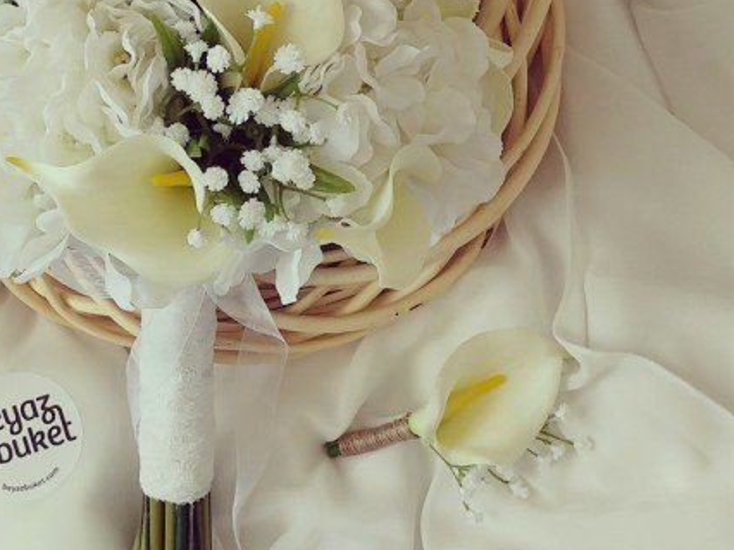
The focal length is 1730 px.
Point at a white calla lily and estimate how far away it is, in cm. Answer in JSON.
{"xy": [138, 209], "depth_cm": 62.9}
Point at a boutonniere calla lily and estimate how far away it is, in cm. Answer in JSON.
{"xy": [483, 409], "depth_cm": 81.4}
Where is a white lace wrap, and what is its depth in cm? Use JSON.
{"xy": [176, 399], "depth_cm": 78.5}
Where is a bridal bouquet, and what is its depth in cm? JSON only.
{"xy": [178, 92], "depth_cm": 63.9}
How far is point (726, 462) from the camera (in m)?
0.811
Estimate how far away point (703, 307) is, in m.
0.820
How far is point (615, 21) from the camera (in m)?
0.855
